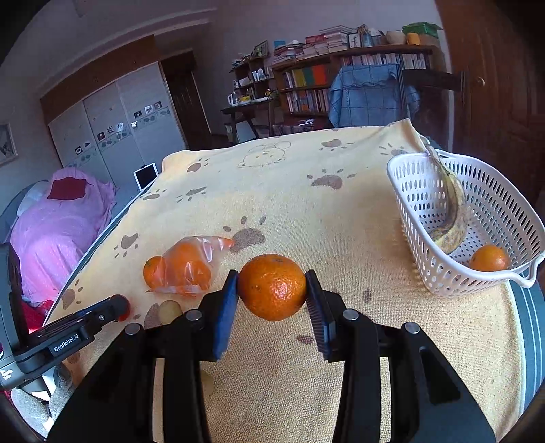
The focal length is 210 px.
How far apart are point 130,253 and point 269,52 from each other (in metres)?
2.680

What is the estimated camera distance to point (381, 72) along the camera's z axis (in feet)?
2.731

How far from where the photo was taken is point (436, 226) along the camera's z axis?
7.31 inches

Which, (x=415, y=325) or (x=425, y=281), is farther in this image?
(x=425, y=281)

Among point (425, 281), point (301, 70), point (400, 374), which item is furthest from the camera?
point (301, 70)

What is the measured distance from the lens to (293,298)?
101mm

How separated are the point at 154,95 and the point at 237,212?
12.700 ft

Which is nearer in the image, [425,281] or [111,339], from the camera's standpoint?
[425,281]

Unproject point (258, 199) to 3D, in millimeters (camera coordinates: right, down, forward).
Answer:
(-18, -35, 304)

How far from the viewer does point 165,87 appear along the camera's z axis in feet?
9.126

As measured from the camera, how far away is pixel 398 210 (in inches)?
8.78

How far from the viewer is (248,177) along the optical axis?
1.210 ft

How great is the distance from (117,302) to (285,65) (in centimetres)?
217.1

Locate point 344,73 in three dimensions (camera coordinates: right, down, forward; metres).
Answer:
(0.487, -0.981, 1.053)

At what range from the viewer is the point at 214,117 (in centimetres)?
451.8

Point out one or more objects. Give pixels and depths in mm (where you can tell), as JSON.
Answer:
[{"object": "spotted banana", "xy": [451, 217]}, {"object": "white slotted plastic basket", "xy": [426, 217], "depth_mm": 197}, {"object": "round orange mandarin", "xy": [273, 286], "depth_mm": 101}]

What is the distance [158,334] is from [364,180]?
0.300 metres

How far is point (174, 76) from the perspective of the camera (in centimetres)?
400.8
